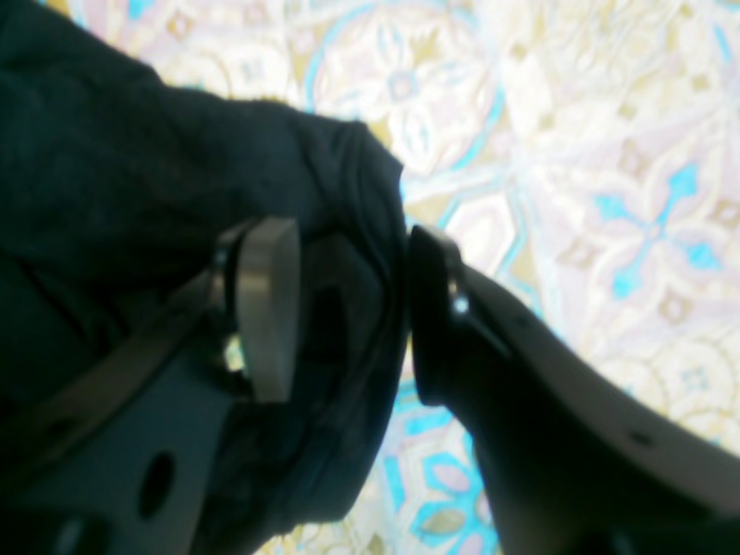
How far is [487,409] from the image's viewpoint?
0.08 m

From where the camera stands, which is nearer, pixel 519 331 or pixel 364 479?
pixel 519 331

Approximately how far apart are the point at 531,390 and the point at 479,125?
0.480 feet

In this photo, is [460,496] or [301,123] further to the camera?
[460,496]

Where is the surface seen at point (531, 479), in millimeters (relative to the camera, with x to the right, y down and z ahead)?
(26, 33, 70)

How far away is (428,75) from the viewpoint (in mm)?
186

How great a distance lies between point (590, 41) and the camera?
190 mm

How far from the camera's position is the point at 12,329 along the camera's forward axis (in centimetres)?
16.0

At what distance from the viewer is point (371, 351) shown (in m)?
0.15

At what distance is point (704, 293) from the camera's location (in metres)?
0.18

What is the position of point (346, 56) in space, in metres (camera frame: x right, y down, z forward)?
(-0.011, -0.098, 0.186)

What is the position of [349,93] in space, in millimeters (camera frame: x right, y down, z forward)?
(-9, -81, 185)

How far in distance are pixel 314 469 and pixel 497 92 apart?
0.563 ft

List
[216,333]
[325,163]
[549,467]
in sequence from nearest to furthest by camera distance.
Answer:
[549,467] < [216,333] < [325,163]

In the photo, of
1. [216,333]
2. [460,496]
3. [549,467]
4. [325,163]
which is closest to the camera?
[549,467]

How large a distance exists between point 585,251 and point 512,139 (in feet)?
0.19

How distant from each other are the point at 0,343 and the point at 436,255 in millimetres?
179

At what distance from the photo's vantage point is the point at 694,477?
4.8 centimetres

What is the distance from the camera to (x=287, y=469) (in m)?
0.15

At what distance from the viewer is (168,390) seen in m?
0.07

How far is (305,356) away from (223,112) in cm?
9.8

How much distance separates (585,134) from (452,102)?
59mm

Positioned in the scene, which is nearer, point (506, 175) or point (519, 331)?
point (519, 331)
